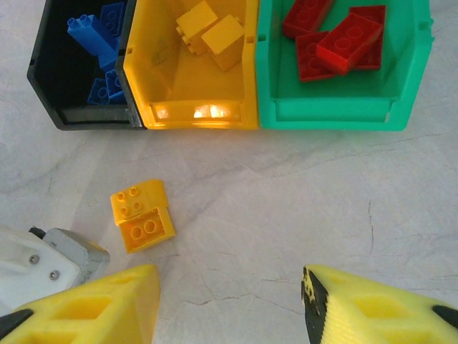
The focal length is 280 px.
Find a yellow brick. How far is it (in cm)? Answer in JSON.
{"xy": [201, 18], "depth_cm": 29.9}
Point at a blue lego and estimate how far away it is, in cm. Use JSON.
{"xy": [86, 29], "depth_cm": 29.1}
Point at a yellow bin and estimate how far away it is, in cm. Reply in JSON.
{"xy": [182, 89], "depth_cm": 32.3}
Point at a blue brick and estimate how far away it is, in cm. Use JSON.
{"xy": [99, 92], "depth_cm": 33.3}
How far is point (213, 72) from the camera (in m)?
0.318
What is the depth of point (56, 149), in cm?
36.4
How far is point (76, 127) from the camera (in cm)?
32.2
